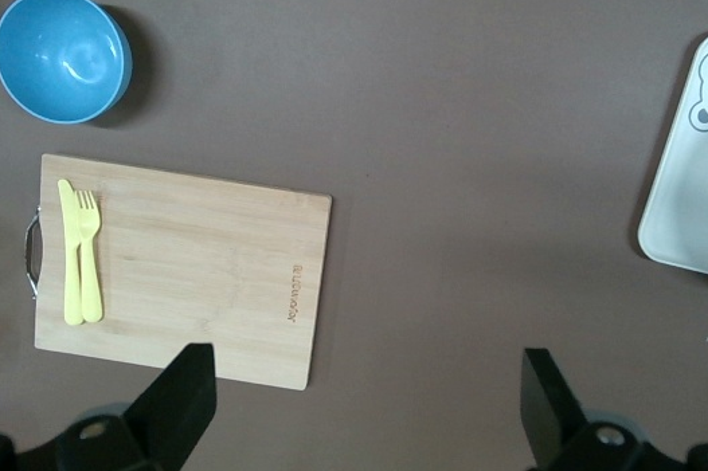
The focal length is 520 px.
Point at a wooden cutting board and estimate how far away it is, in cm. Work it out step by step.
Position in the image: (207, 260)
Edges: (43, 252), (319, 293)
Apparent span = √((319 − 43)² + (293 − 252)²) = 279 px
Real span ≈ 32.6 cm
Distance from the camera = focal length × real span ÷ apparent span = 520 × 32.6 ÷ 279 = 60.8 cm
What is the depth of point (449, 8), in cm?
56.3
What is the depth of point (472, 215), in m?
0.60
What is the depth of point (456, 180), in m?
0.59
